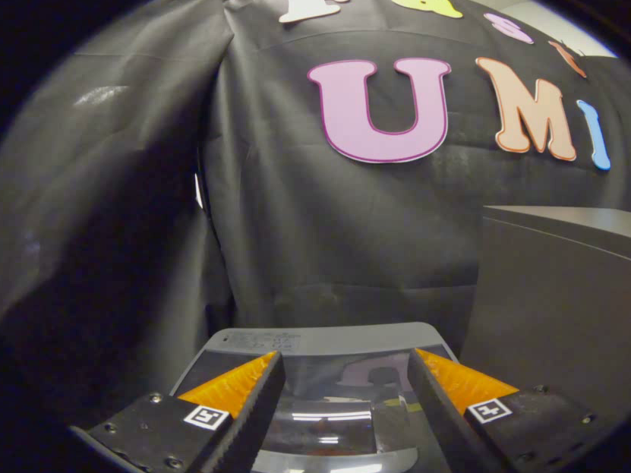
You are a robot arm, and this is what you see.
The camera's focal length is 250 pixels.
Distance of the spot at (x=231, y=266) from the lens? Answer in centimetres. 50.9 centimetres.
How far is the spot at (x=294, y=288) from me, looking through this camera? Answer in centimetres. 51.3 centimetres.
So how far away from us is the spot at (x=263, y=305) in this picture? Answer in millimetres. 528 millimetres.
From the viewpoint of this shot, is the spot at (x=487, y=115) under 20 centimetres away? No.
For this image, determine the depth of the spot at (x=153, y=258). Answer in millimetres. 377 millimetres.
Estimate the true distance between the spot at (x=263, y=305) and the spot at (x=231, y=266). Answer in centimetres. 12.3 centimetres.
